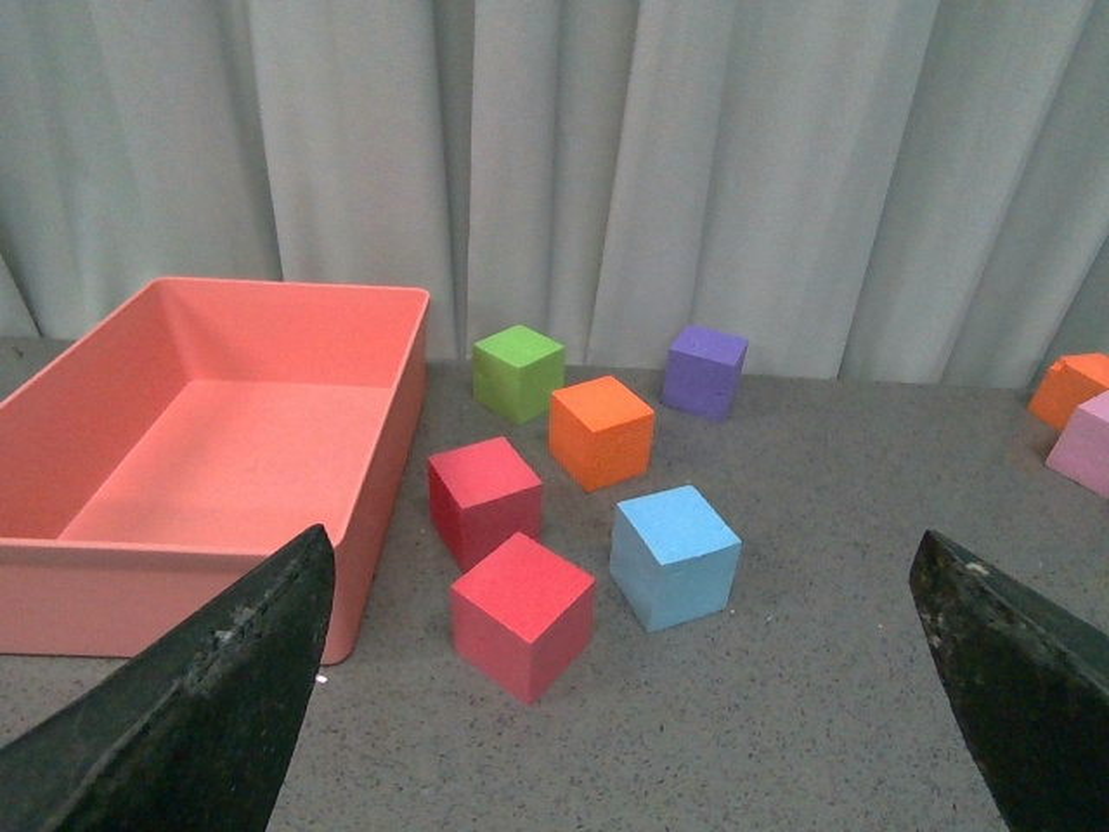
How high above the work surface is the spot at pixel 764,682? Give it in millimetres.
0 mm
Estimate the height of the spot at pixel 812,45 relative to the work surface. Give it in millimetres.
308 mm
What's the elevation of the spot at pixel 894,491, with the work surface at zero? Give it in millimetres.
0 mm
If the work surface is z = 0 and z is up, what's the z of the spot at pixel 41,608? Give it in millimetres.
45 mm
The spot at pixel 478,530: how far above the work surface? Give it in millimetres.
35 mm
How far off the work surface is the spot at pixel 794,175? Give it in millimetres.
206 mm
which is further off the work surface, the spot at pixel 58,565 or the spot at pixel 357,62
the spot at pixel 357,62
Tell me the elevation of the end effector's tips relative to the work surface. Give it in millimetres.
270 mm
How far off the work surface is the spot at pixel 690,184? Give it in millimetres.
195 mm
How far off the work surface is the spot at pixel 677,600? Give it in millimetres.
25 mm
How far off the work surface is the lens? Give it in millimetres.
342 mm
